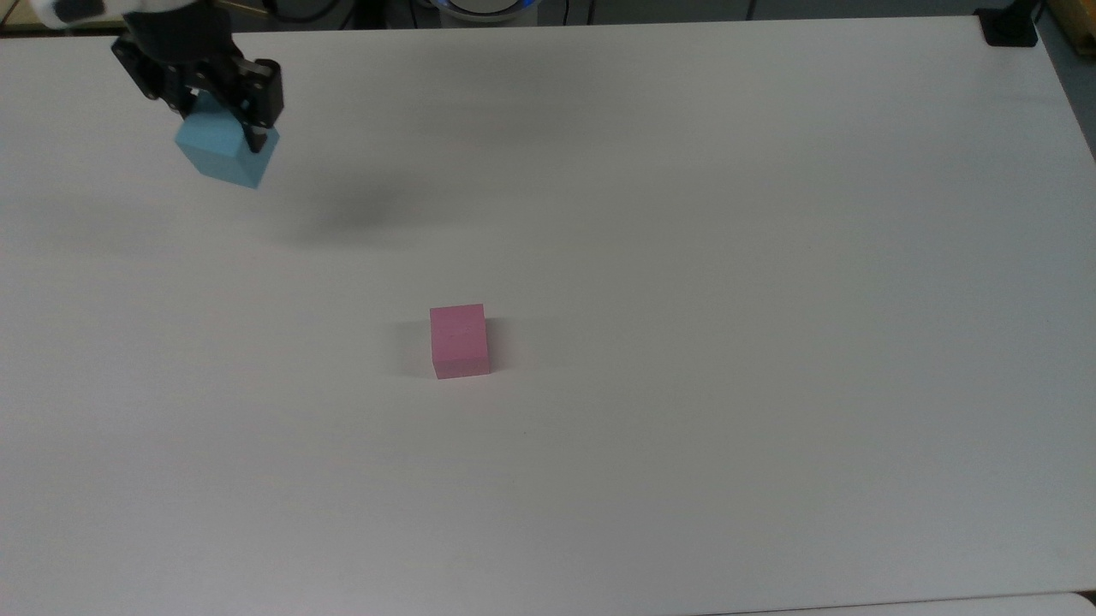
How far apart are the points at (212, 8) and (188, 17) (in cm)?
2.3
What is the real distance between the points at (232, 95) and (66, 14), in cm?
14.9
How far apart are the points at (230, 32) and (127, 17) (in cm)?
7.5
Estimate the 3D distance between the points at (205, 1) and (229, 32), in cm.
3.1
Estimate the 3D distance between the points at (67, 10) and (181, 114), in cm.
17.3
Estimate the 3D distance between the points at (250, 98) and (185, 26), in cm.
11.0
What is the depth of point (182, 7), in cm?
56.3
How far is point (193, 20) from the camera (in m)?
0.566
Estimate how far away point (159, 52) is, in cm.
58.2
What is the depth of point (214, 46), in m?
0.595
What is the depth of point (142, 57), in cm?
64.2
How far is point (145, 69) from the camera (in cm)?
65.4
